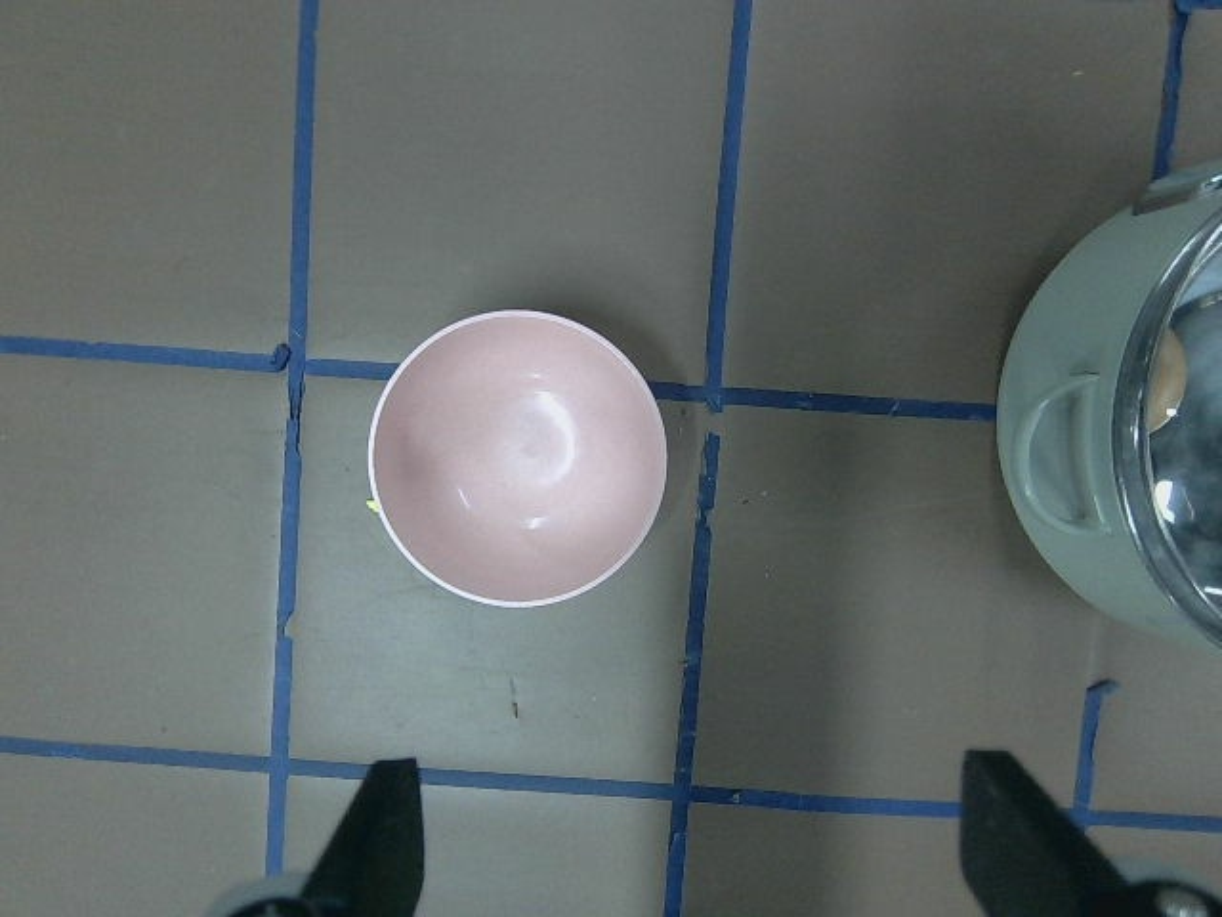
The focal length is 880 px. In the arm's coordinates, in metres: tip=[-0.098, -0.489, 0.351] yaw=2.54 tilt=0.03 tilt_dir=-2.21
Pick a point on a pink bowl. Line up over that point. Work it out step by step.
Pink bowl: pixel (520, 440)
Where the gripper would land: (640, 529)
Gap right in the image ≈ -0.067 m
Gap up in the image ≈ 0.043 m
Image right, in the arm's axes = (cos(yaw), sin(yaw)) = (cos(2.54), sin(2.54)) = (-0.824, 0.566)
Image up, in the arm's axes = (-sin(yaw), cos(yaw)) = (-0.566, -0.824)
Move = gap right × image right + gap up × image up = -0.067 × (-0.824, 0.566) + 0.043 × (-0.566, -0.824) = (0.031, -0.073) m
Goal = tip + move = (-0.098, -0.489) + (0.031, -0.073) = (-0.067, -0.562) m
Distance to move = √(0.031² + (-0.073)²) = 0.079 m
Lined up to begin with (within 0.02 m)? 0.079 ≥ 0.02, so no
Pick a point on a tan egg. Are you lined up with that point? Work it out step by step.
Tan egg: pixel (1169, 396)
Where the gripper would land: (640, 529)
Gap right in the image ≈ 0.270 m
Gap up in the image ≈ 0.065 m
Image right, in the arm's axes = (cos(yaw), sin(yaw)) = (cos(2.54), sin(2.54)) = (-0.824, 0.566)
Image up, in the arm's axes = (-sin(yaw), cos(yaw)) = (-0.566, -0.824)
Move = gap right × image right + gap up × image up = 0.270 × (-0.824, 0.566) + 0.065 × (-0.566, -0.824) = (-0.259, 0.099) m
Goal = tip + move = (-0.098, -0.489) + (-0.259, 0.099) = (-0.357, -0.390) m
Distance to move = √((-0.259)² + 0.099²) = 0.277 m
Lined up (within 0.02 m)? 0.277 ≥ 0.02, so no
